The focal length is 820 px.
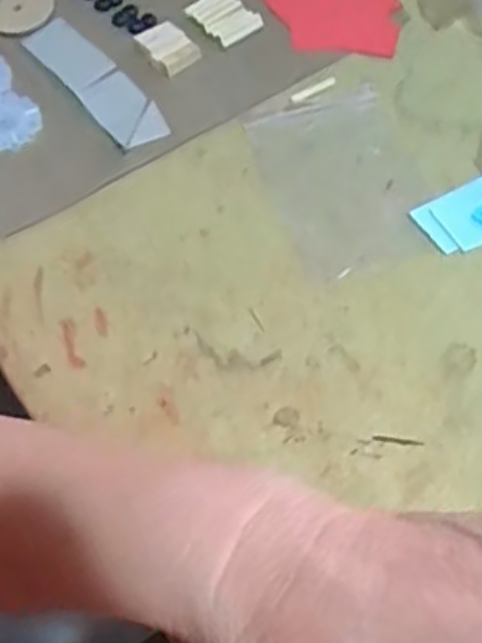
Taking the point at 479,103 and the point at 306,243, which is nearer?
the point at 306,243

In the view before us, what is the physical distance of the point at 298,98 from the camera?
18.47 inches

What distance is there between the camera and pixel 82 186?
43.5 cm

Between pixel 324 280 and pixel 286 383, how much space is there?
0.205 feet

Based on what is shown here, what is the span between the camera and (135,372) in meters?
0.372

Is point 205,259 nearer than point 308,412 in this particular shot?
No

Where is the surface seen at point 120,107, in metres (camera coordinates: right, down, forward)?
(-0.066, -0.118, 0.462)

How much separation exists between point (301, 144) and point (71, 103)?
0.130m

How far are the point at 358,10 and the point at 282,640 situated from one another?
0.418 metres

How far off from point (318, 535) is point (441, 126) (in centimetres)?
32.4

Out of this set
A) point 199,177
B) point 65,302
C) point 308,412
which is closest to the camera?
point 308,412

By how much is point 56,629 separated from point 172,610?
3.077 feet

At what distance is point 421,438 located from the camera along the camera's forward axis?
0.352 m

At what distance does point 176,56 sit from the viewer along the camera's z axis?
1.591ft

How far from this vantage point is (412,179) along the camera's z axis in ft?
1.433

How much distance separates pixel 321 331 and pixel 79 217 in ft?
0.460

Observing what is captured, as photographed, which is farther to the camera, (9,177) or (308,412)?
(9,177)

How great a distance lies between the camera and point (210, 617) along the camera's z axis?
0.196 m

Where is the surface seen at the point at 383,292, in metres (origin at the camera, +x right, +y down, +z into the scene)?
(0.069, -0.014, 0.397)

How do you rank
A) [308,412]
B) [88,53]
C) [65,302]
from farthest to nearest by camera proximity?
[88,53], [65,302], [308,412]

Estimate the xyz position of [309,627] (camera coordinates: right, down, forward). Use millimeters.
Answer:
(16, 69, 182)

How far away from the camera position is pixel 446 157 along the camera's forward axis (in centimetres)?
44.7

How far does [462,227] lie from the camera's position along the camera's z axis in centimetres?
41.5
